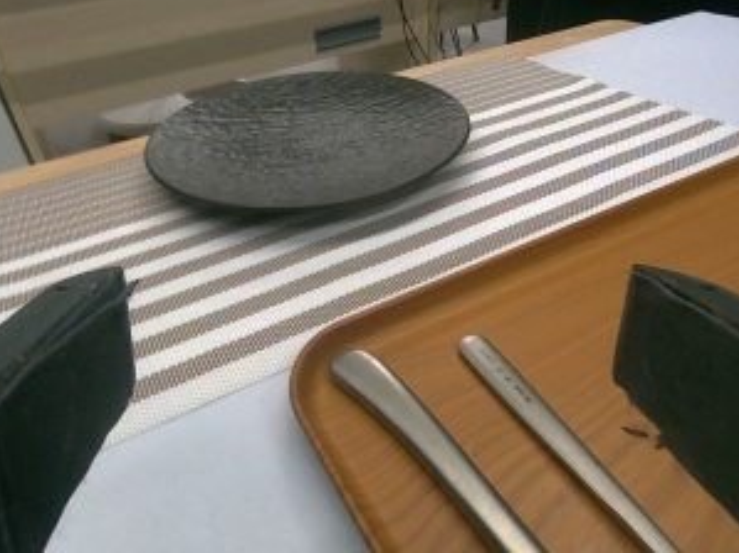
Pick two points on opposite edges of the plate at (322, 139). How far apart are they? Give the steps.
Actual size ≈ 19.8 cm
Edges: (152, 140), (465, 140)
Size in the image = 465 - 152 = 313 px
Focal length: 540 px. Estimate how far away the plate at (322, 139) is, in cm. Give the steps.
Depth = focal length × actual size / size in the image = 540 × 19.8 / 313 = 34.2 cm
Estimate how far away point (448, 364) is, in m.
0.203
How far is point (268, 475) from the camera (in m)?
0.175
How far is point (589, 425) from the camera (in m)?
0.175
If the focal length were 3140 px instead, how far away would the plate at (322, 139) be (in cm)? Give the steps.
Depth = focal length × actual size / size in the image = 3140 × 19.8 / 313 = 198.6 cm
